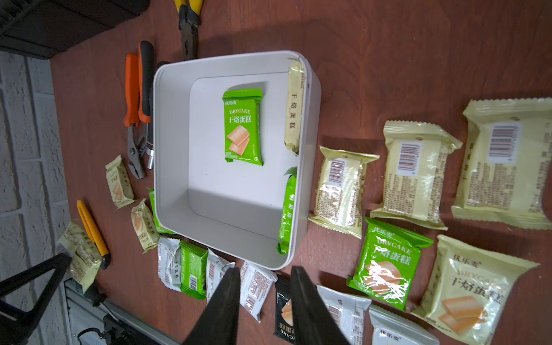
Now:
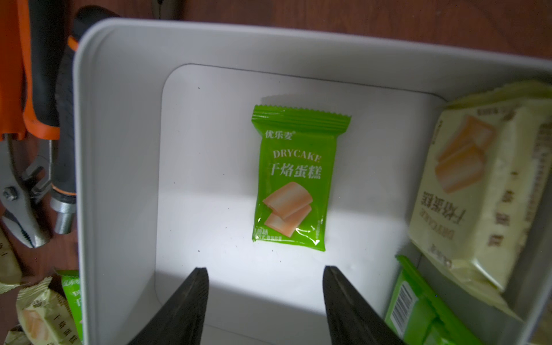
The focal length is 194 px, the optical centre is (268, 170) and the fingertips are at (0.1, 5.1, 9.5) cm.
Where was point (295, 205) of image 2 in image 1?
[242, 137]
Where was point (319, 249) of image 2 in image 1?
[259, 164]
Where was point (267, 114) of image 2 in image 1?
[228, 94]
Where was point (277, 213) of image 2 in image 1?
[234, 143]
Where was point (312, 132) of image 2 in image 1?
[244, 99]
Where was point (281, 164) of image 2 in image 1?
[233, 117]
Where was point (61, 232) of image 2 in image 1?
[150, 168]
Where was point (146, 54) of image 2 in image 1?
[178, 77]
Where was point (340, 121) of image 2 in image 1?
[255, 91]
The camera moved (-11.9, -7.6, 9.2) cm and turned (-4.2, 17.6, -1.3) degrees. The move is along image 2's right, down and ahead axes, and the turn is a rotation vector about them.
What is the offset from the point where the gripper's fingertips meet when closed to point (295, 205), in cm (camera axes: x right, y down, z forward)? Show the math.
Match in image 1: (242, 137)
Lens distortion: small
Corrected for the turn = (242, 137) rotated by (4.2, -17.6, 1.3) degrees = (177, 117)
Disparity in x = 177 − 295 = -118 px
Pixels from centre = 177 − 268 = -91 px
Depth = (focal length × move right − pixels from centre × move ahead) ÷ disparity = (194 × (-11.9) − (-91) × 9.2) ÷ (-118) = (-2308.6 − (-837.2)) ÷ (-118) = -1471.4 ÷ (-118) = 12.5 cm
Right of the camera ≈ 1.7 cm
Down from the camera ≈ 2.1 cm
From the fingertips = (right, down, depth) − fingertips = (1.7, 2.1, 12.5) − (0.1, 5.1, 9.5) = (1.6, -3.0, 3.0) cm
Is that point where the fingertips would close? no
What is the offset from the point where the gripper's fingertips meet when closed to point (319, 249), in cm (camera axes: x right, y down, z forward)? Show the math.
Match in image 1: (259, 164)
Lens distortion: small
Corrected for the turn = (259, 164) rotated by (4.2, -17.6, 1.3) degrees = (196, 148)
Disparity in x = 196 − 319 = -123 px
Pixels from centre = 196 − 268 = -72 px
Depth = (focal length × move right − pixels from centre × move ahead) ÷ disparity = (194 × (-11.9) − (-72) × 9.2) ÷ (-123) = (-2308.6 − (-662.4)) ÷ (-123) = -1646.2 ÷ (-123) = 13.4 cm
Right of the camera ≈ 3.5 cm
Down from the camera ≈ 5.1 cm
From the fingertips = (right, down, depth) − fingertips = (3.5, 5.1, 13.4) − (0.1, 5.1, 9.5) = (3.4, 0.0, 3.9) cm
Is that point where the fingertips would close? no
